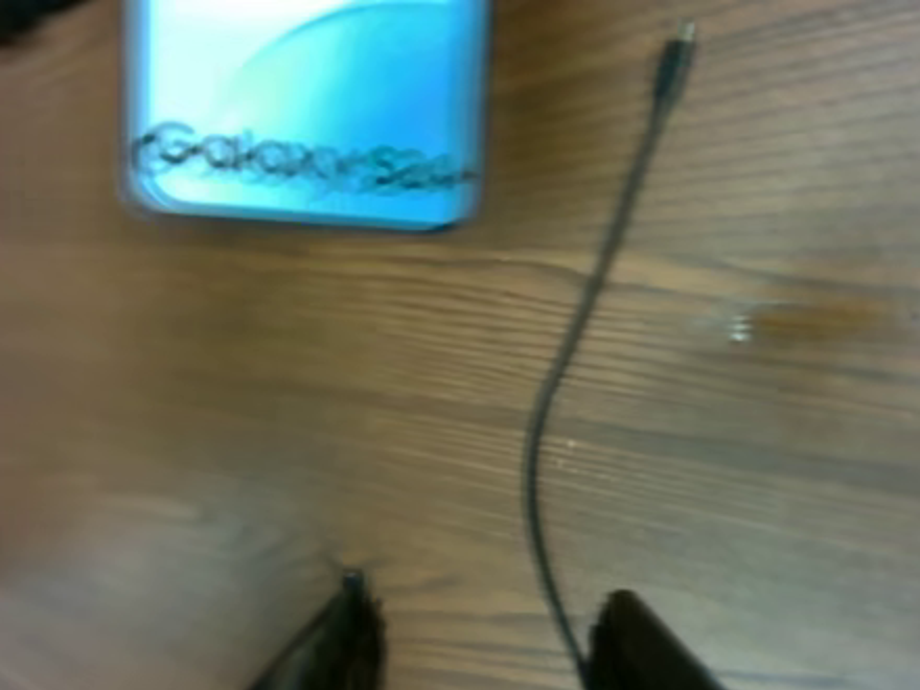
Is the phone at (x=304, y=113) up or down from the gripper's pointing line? up
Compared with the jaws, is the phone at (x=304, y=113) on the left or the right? left
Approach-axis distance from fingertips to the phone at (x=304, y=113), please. approximately 9.5cm
